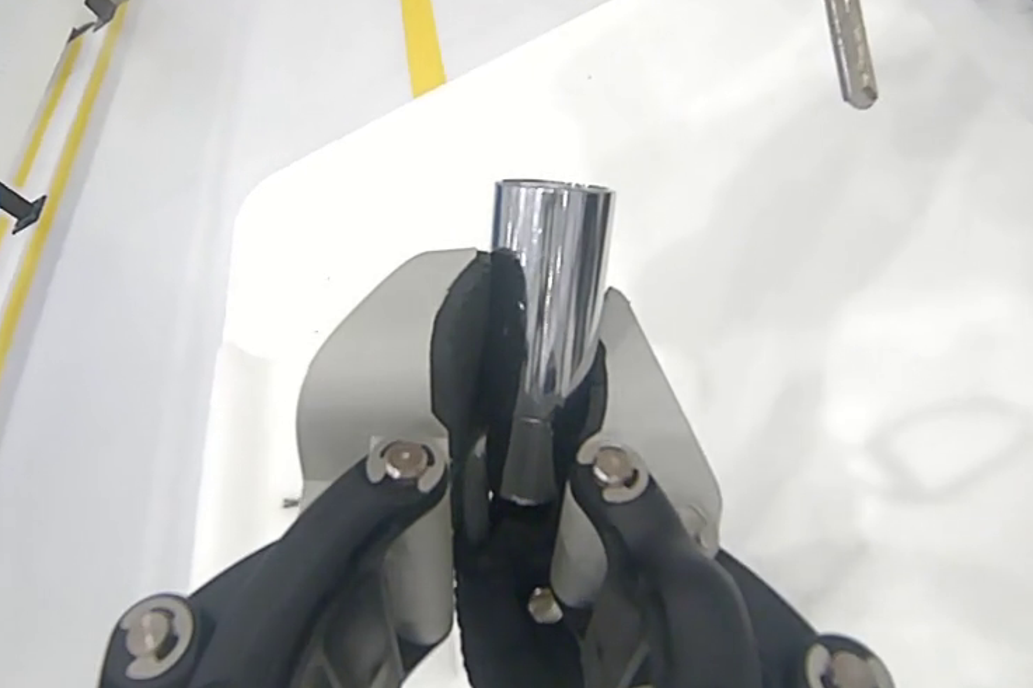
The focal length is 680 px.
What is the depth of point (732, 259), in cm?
41.9
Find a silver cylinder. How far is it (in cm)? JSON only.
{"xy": [548, 236], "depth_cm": 10.5}
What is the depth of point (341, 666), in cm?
7.8
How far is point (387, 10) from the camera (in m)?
2.12
